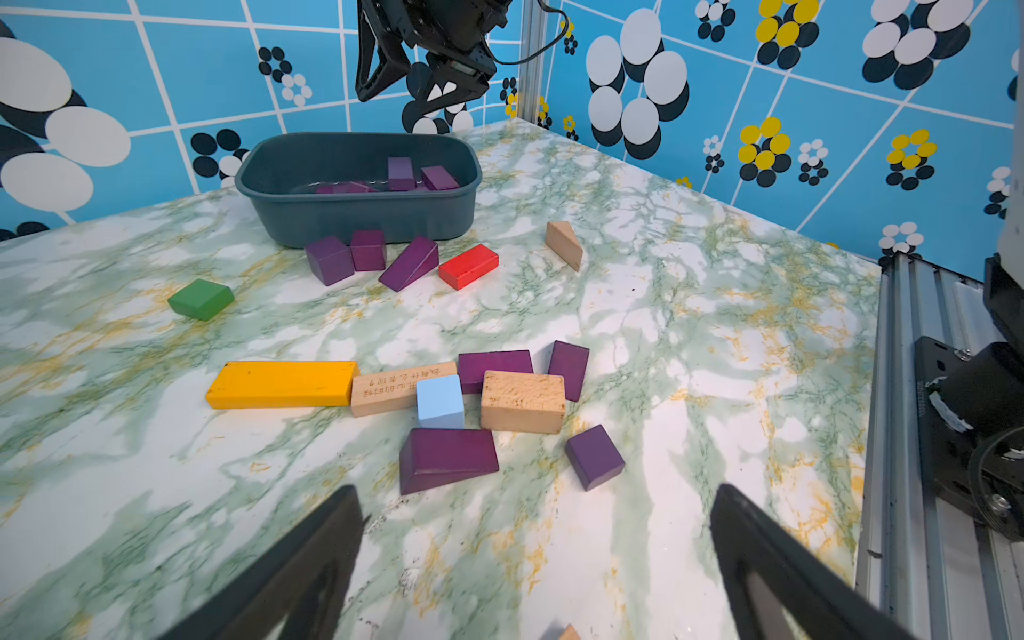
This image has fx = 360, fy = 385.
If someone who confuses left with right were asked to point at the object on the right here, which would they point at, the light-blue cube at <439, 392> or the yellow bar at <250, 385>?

the yellow bar

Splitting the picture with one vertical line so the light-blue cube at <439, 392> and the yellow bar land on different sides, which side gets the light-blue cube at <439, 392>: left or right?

right

